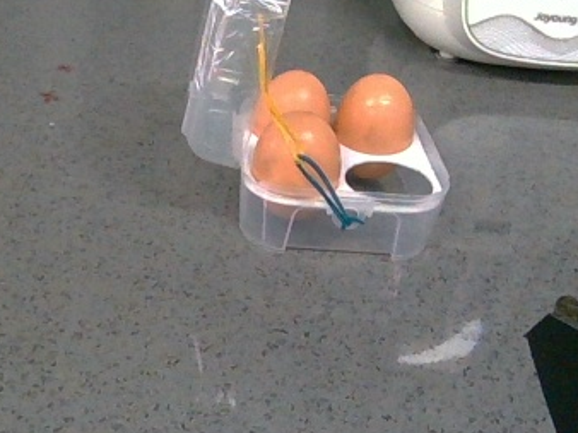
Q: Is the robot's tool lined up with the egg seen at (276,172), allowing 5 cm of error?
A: No
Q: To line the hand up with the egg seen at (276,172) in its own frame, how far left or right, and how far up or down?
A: 3.0 cm right, then 8.7 cm down
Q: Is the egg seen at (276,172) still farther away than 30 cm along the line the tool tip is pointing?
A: No
